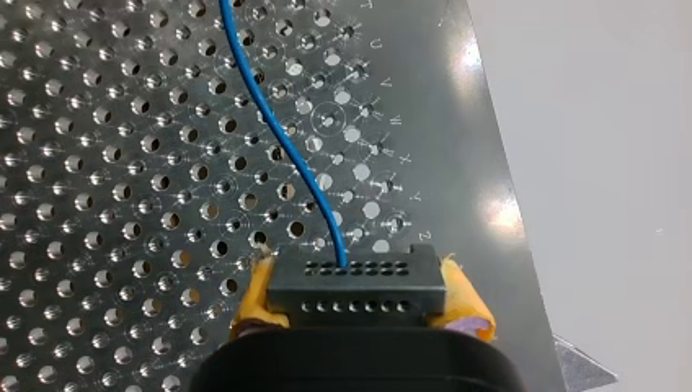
Operator: Kindly provide the distance between the black connector at (356, 285) and the spot at (22, 278).
Robot: Approximately 21.8 centimeters
Operator: Checking: how far is the black connector at (356, 285) from my camera right now?
Robot: Approximately 11.1 centimeters
Operator: Measure the spot at (105, 324) to the spot at (410, 204), straight line.
Robot: Approximately 16.6 centimeters
Operator: So how far is the spot at (165, 304) from the spot at (580, 139)?
Robot: Approximately 22.7 centimeters
Operator: How far does the spot at (137, 227) sit from the spot at (568, 356)?
Robot: Approximately 23.4 centimeters
